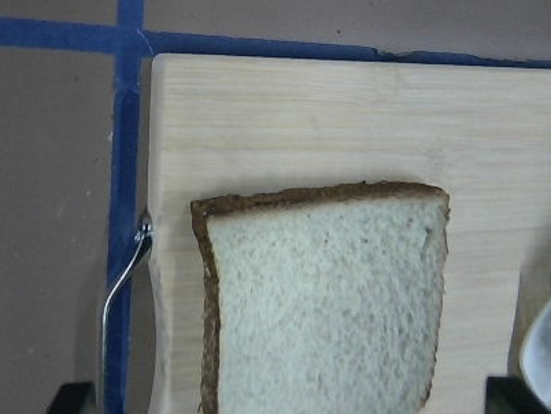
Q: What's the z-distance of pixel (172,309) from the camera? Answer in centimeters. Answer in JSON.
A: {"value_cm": 24.8}
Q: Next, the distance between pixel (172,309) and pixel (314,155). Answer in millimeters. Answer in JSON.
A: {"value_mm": 82}
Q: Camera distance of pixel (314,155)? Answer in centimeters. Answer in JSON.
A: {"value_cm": 25.6}
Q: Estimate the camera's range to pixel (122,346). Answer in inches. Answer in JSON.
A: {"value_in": 10.2}
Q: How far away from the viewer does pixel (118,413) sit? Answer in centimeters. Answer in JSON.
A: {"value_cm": 26.4}
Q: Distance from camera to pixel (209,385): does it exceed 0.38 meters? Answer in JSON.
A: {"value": false}
